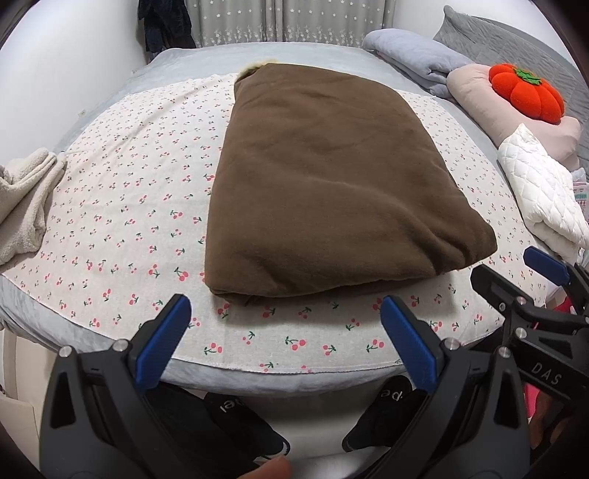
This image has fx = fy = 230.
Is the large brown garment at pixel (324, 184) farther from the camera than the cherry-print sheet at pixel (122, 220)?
No.
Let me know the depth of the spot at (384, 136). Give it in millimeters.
199 mm.
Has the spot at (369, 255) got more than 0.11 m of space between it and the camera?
Yes.
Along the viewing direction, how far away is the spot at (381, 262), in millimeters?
159 mm.
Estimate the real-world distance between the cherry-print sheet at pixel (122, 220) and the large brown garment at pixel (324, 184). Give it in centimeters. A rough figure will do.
28 cm.
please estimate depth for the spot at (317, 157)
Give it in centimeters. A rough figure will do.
19 cm.
